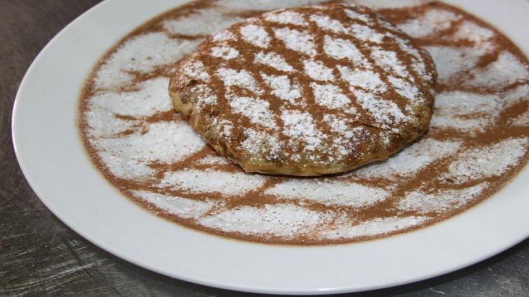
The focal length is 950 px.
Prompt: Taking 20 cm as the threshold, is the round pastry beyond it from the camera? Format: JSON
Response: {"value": true}

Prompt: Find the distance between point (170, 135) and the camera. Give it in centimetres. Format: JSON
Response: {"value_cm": 47.2}

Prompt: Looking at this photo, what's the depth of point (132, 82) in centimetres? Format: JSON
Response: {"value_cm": 50.4}

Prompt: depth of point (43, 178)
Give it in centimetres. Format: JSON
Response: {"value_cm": 42.4}

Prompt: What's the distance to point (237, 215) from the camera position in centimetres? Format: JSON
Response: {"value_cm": 42.7}

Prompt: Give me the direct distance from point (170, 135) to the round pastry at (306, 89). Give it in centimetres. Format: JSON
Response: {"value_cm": 7.2}

